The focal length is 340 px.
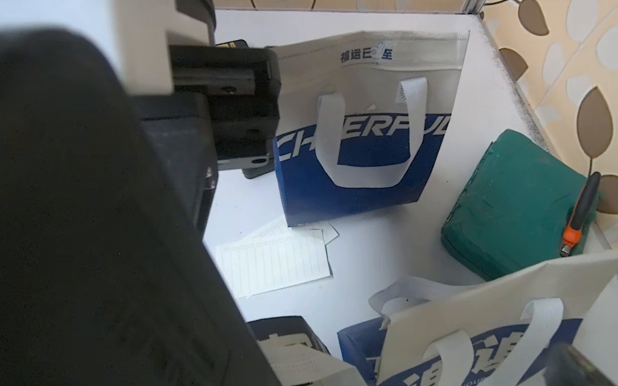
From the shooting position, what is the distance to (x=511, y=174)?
19.10 inches

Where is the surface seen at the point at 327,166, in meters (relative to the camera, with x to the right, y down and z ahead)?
(0.023, -0.028, 0.376)

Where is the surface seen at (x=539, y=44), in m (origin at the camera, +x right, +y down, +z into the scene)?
(0.457, -0.275, 0.593)

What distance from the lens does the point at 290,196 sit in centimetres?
41.3

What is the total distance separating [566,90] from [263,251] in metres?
0.592

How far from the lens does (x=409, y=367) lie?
25.3 centimetres

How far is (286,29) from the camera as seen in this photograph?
687 millimetres

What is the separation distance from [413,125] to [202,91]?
26.4 centimetres

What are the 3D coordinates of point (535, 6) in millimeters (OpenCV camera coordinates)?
(447, -345, 588)

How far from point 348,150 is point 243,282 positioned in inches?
8.49

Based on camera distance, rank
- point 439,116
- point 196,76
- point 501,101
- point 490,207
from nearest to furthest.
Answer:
point 196,76
point 439,116
point 490,207
point 501,101

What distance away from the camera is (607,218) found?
508mm

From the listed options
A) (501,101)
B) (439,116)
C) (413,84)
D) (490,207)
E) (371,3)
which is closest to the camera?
(413,84)

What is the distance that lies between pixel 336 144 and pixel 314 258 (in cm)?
17.9

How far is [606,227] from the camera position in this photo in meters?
0.513

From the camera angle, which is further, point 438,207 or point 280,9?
point 280,9

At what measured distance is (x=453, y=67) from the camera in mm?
312

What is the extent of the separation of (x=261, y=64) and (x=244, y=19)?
615mm

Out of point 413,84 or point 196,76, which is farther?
point 413,84

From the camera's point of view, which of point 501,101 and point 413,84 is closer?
point 413,84

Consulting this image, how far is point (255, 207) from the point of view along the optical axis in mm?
513

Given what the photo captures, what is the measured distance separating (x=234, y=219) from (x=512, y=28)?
2.184 ft

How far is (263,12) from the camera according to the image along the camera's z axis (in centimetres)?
70.6
